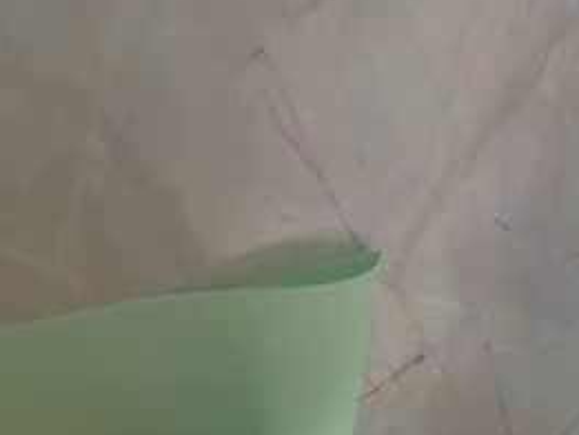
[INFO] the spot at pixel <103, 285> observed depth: 7.9 centimeters
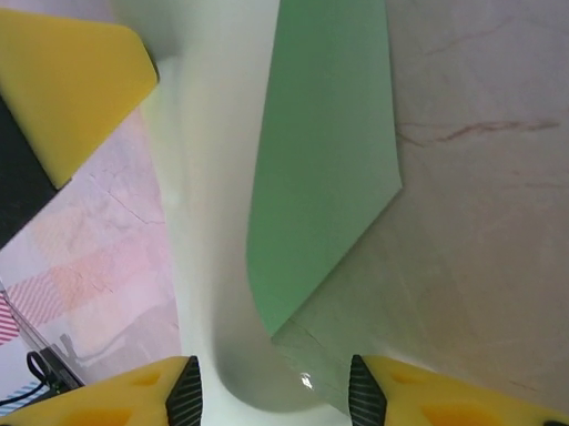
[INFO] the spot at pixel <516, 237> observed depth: 7.2 centimeters
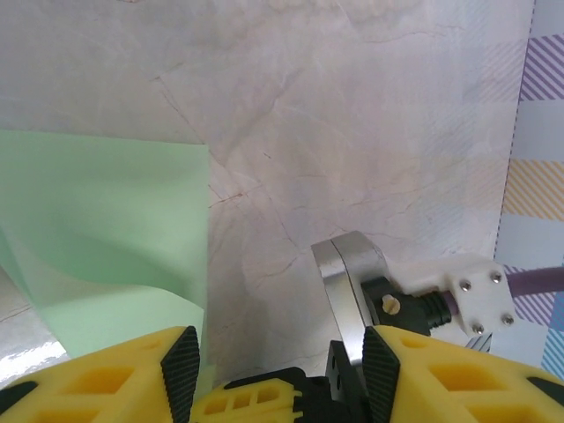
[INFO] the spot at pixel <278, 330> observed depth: 19.1 centimeters
